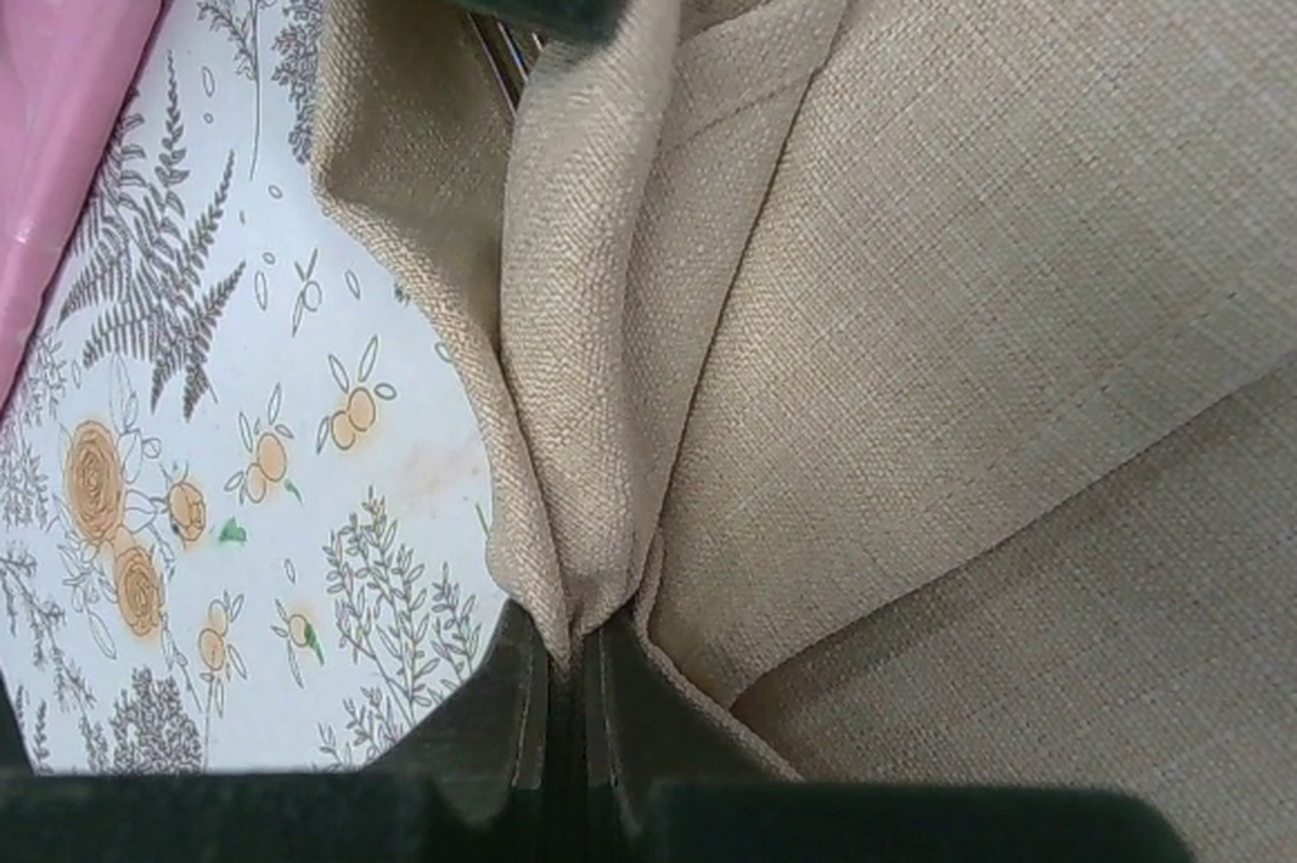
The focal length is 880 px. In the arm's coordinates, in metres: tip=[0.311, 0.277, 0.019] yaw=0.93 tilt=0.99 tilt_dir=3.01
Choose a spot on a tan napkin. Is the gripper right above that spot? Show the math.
Tan napkin: at (837, 278)
Spot straight below the gripper: (597, 613)
Offset right in the image ≈ 0.044 m
Offset up in the image ≈ 0.053 m
Image right, in the arm's axes = (cos(yaw), sin(yaw)) = (cos(0.93), sin(0.93)) = (0.598, 0.802)
Image up, in the arm's axes = (-sin(yaw), cos(yaw)) = (-0.802, 0.598)
Move = offset right × image right + offset up × image up = 0.044 × (0.598, 0.802) + 0.053 × (-0.802, 0.598) = (-0.016, 0.067) m
New position = tip + move = (0.311, 0.277) + (-0.016, 0.067) = (0.295, 0.344) m
Distance to move = √((-0.016)² + 0.067²) = 0.069 m
Lined up (within 0.02 m)? 0.069 ≥ 0.02, so no
